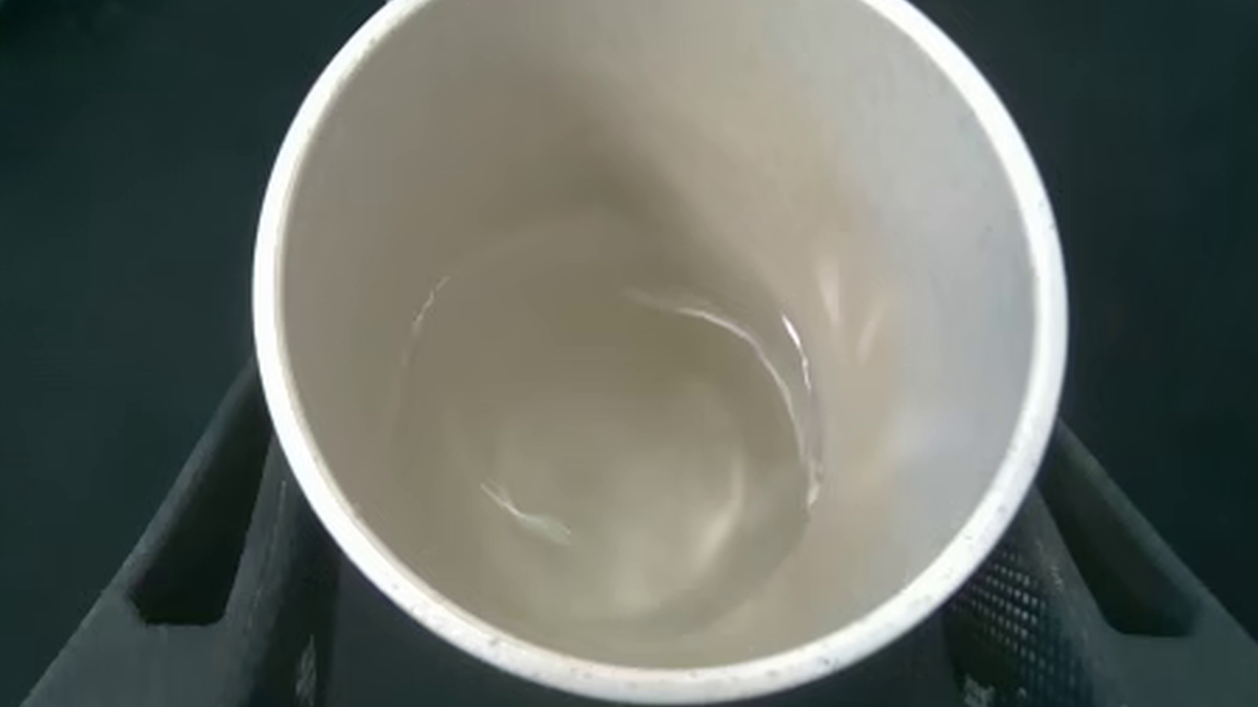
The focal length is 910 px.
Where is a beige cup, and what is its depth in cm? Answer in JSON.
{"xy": [814, 261], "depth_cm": 11.9}
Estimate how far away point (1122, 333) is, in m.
0.268
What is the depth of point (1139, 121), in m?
0.290
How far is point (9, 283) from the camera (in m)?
0.266
